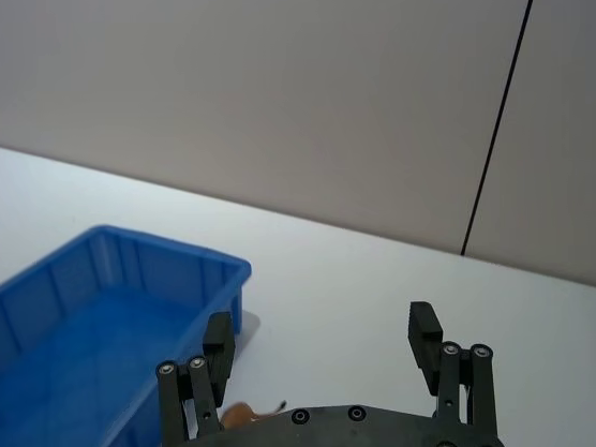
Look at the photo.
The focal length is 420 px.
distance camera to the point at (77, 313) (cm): 41.9
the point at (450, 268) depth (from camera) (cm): 51.7
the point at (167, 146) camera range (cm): 65.1
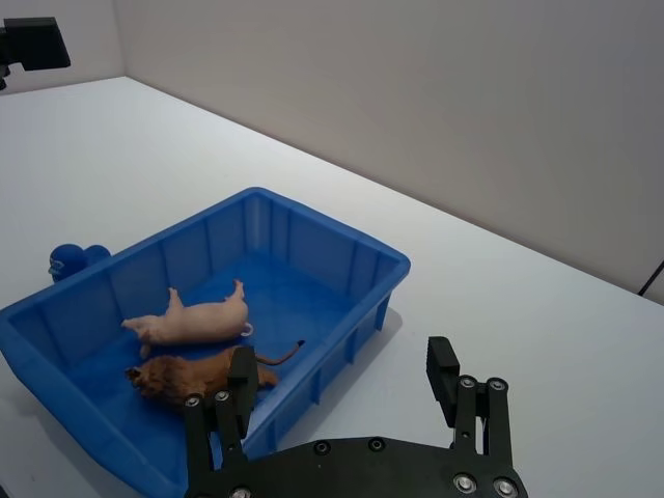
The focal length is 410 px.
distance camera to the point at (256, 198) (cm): 40.1
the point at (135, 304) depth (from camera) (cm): 32.5
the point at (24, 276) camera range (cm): 37.7
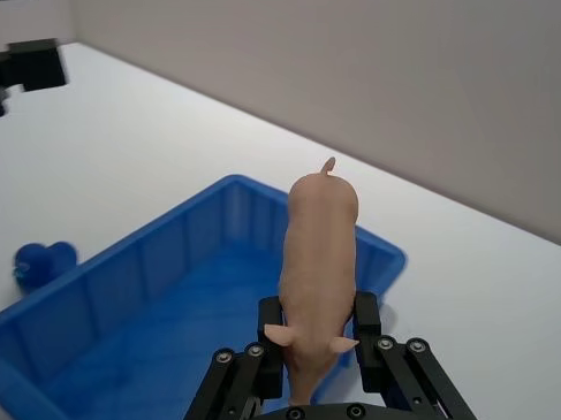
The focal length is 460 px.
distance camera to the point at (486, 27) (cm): 43.9
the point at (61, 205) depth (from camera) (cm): 48.2
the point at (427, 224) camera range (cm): 49.5
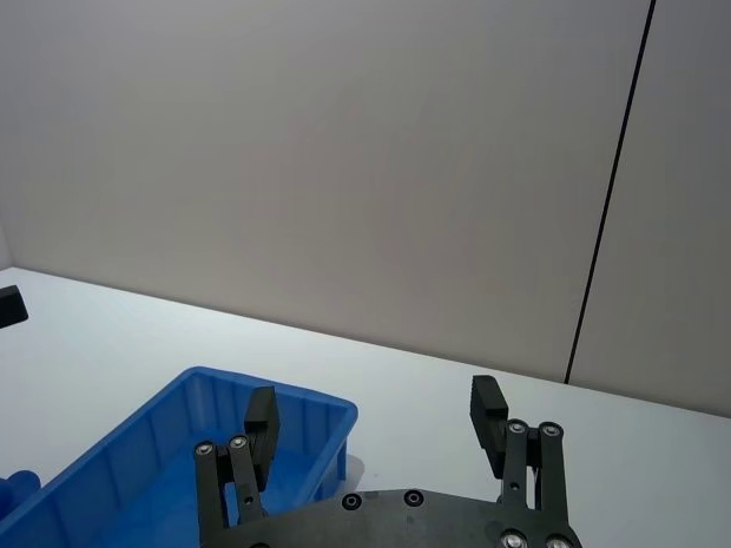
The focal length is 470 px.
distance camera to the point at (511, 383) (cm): 56.2
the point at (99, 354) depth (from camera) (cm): 59.6
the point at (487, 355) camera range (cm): 59.5
